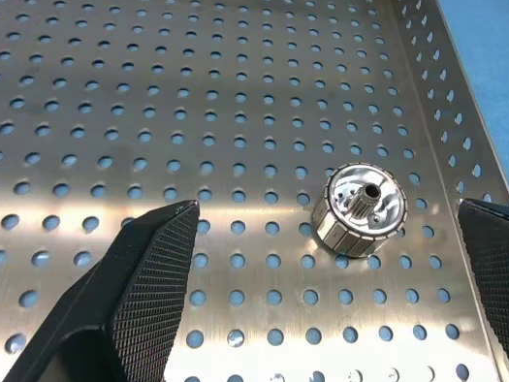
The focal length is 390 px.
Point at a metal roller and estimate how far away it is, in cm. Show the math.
Position in the image: (359, 209)
Opposite edges: (322, 245), (391, 176)
Size in the image = sqrt((391 - 322)^2 + (245 - 176)^2) = 98 px
Real size ≈ 5.0 cm
Depth = focal length * real size / size in the image = 390 * 5.0 / 98 = 19.9 cm
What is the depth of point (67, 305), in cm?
6.1
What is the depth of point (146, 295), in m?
0.069
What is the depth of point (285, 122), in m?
0.237
